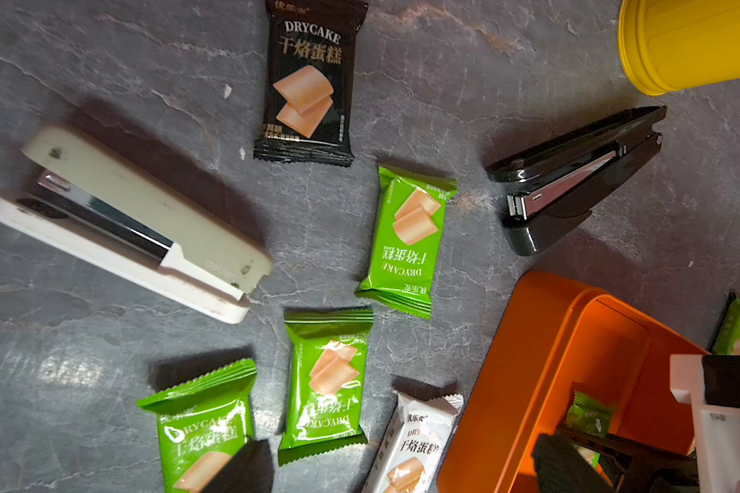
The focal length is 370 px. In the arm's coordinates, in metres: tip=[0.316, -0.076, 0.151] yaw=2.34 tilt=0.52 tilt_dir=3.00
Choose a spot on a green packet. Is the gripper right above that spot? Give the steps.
Green packet: pixel (329, 334)
Where the gripper would land: (308, 300)
Gap right in the picture ≈ 0.009 m
Gap up in the picture ≈ -0.017 m
Picture right, in the arm's axes = (cos(yaw), sin(yaw)) = (cos(2.34), sin(2.34)) = (-0.696, 0.718)
Picture up, in the arm's axes = (-sin(yaw), cos(yaw)) = (-0.718, -0.696)
Move = gap right × picture right + gap up × picture up = 0.009 × (-0.696, 0.718) + (-0.017) × (-0.718, -0.696) = (0.006, 0.018) m
Goal = tip + move = (0.316, -0.076) + (0.006, 0.018) = (0.322, -0.058) m
Length of the move = √(0.006² + 0.018²) = 0.019 m
Lined up (within 0.02 m)? 0.019 < 0.02, so yes
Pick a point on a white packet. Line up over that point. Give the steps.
White packet: pixel (417, 435)
Where the gripper would land: (308, 300)
Gap right in the picture ≈ 0.066 m
Gap up in the picture ≈ -0.093 m
Picture right, in the arm's axes = (cos(yaw), sin(yaw)) = (cos(2.34), sin(2.34)) = (-0.696, 0.718)
Picture up, in the arm's axes = (-sin(yaw), cos(yaw)) = (-0.718, -0.696)
Move = gap right × picture right + gap up × picture up = 0.066 × (-0.696, 0.718) + (-0.093) × (-0.718, -0.696) = (0.021, 0.112) m
Goal = tip + move = (0.316, -0.076) + (0.021, 0.112) = (0.337, 0.036) m
Length of the move = √(0.021² + 0.112²) = 0.114 m
Already lined up (within 0.02 m)? 0.114 ≥ 0.02, so no
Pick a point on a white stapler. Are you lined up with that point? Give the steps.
White stapler: pixel (99, 211)
Where the gripper would land: (308, 300)
Gap right in the picture ≈ -0.089 m
Gap up in the picture ≈ 0.054 m
Picture right, in the arm's axes = (cos(yaw), sin(yaw)) = (cos(2.34), sin(2.34)) = (-0.696, 0.718)
Picture up, in the arm's axes = (-sin(yaw), cos(yaw)) = (-0.718, -0.696)
Move = gap right × picture right + gap up × picture up = -0.089 × (-0.696, 0.718) + 0.054 × (-0.718, -0.696) = (0.023, -0.101) m
Goal = tip + move = (0.316, -0.076) + (0.023, -0.101) = (0.339, -0.177) m
Length of the move = √(0.023² + (-0.101)²) = 0.104 m
Lined up (within 0.02 m)? 0.104 ≥ 0.02, so no
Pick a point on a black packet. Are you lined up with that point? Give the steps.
Black packet: pixel (315, 21)
Where the gripper would land: (308, 300)
Gap right in the picture ≈ 0.006 m
Gap up in the picture ≈ 0.140 m
Picture right, in the arm's axes = (cos(yaw), sin(yaw)) = (cos(2.34), sin(2.34)) = (-0.696, 0.718)
Picture up, in the arm's axes = (-sin(yaw), cos(yaw)) = (-0.718, -0.696)
Move = gap right × picture right + gap up × picture up = 0.006 × (-0.696, 0.718) + 0.140 × (-0.718, -0.696) = (-0.105, -0.093) m
Goal = tip + move = (0.316, -0.076) + (-0.105, -0.093) = (0.211, -0.169) m
Length of the move = √((-0.105)² + (-0.093)²) = 0.140 m
Lined up (within 0.02 m)? 0.140 ≥ 0.02, so no
